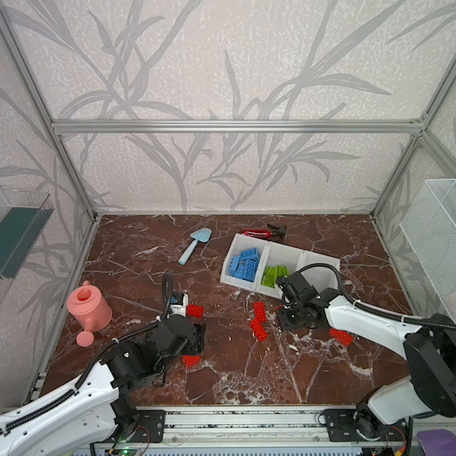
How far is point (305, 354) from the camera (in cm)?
87.2
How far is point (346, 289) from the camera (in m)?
1.008
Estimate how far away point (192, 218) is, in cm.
121.8
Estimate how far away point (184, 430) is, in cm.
75.3
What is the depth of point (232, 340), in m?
0.895
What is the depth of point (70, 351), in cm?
87.5
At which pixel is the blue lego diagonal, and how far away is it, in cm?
(235, 259), 104.5 cm
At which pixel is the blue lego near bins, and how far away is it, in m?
(248, 264), 1.016 m
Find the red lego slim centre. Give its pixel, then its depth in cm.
(257, 328), 89.4 cm
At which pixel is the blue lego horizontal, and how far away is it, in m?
(253, 253), 1.044 m
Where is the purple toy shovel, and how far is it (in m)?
(444, 448), 0.715 m
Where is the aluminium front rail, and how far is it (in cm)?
(211, 426), 76.4 cm
